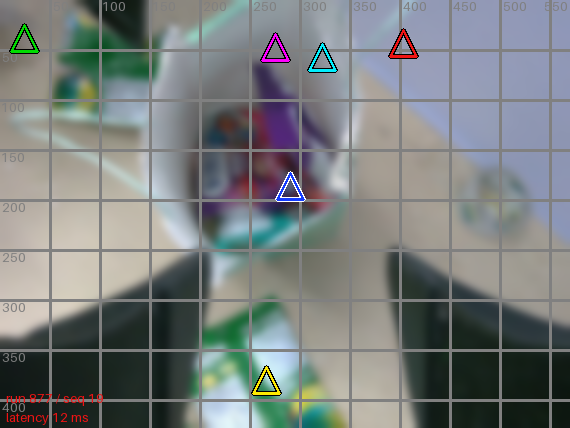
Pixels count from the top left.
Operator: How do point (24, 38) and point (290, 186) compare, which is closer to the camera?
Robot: point (290, 186)
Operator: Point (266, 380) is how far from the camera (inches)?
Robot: 16.6
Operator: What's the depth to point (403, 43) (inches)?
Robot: 22.8
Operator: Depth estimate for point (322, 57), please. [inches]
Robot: 14.3
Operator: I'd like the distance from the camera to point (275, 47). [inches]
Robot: 16.0
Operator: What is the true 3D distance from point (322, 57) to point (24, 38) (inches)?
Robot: 17.2
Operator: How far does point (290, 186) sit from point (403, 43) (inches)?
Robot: 12.6
